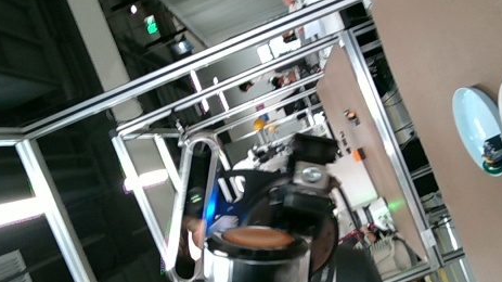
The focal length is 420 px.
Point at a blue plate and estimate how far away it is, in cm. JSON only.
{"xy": [475, 112], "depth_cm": 80.8}
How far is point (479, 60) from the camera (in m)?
0.745
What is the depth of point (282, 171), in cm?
30.2
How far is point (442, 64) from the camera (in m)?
0.917
